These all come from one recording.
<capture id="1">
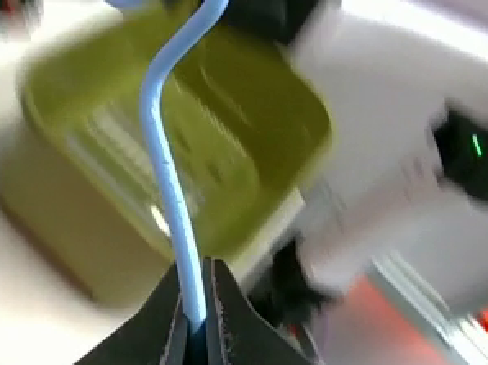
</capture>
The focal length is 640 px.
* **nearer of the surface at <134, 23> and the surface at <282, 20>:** the surface at <282, 20>
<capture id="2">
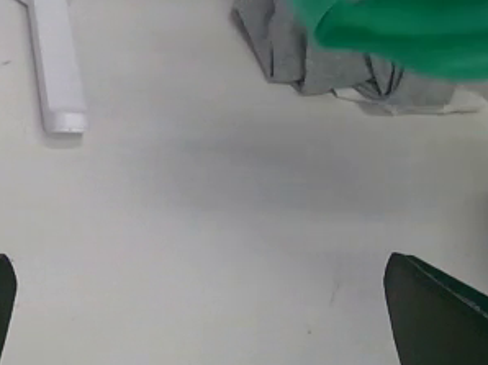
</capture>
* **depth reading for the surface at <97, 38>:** 569mm
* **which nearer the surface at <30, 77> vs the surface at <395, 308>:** the surface at <395, 308>
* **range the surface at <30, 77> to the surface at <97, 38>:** 82mm
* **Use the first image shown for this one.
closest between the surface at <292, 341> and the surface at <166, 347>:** the surface at <166, 347>
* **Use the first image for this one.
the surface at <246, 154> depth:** 921mm
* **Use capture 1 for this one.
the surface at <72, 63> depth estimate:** 657mm
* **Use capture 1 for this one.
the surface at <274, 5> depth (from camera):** 395mm
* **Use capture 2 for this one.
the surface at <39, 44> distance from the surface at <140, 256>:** 199mm
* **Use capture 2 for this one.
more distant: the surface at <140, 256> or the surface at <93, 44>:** the surface at <93, 44>
